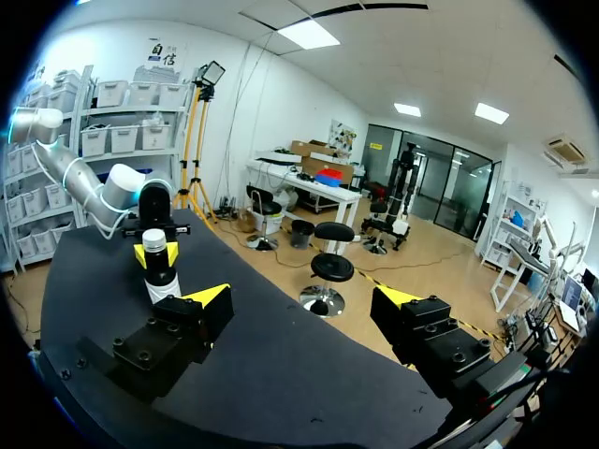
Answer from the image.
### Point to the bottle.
161,273

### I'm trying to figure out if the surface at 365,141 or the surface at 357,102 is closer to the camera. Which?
The surface at 357,102.

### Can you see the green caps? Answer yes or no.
No.

